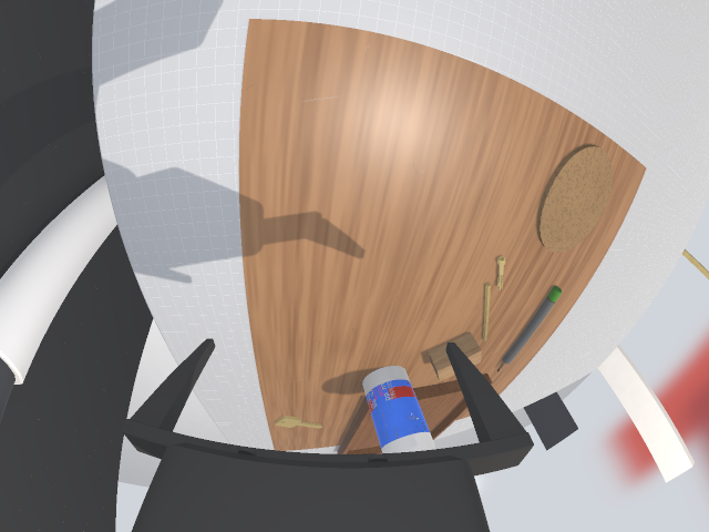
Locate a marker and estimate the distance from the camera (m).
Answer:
(532, 326), 0.260 m

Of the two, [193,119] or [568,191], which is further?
[568,191]

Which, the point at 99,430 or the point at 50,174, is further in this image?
the point at 99,430

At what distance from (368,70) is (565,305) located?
32.0cm

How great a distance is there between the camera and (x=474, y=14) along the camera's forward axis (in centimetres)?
9.2

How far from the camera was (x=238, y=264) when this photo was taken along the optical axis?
0.150m

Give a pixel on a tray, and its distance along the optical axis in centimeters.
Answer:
[432,411], 34.7 centimeters

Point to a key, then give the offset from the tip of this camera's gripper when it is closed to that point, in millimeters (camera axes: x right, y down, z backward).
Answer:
(295, 421), offset (-51, 131, -153)

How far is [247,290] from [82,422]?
0.451 meters

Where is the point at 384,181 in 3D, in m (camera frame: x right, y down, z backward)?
(0.015, -0.042, -0.139)

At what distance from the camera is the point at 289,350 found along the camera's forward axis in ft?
0.666

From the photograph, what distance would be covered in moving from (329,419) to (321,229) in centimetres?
24.2

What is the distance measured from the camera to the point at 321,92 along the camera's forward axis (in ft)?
0.350

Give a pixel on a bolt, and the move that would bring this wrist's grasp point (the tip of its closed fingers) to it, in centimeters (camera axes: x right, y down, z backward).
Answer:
[501, 263], offset (11.7, -3.8, -6.7)

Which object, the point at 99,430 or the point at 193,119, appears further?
the point at 99,430

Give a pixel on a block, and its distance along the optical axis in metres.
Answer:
[443, 361], 0.233 metres

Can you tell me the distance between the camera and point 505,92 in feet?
0.391

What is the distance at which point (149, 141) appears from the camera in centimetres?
9.9

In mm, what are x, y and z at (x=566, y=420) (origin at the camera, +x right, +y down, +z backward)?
(1659, 1208, -1612)

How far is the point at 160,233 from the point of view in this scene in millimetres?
127

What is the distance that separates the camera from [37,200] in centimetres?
21.6

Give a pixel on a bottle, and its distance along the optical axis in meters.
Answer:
(396,411), 0.211 meters

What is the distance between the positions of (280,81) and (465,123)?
91 millimetres
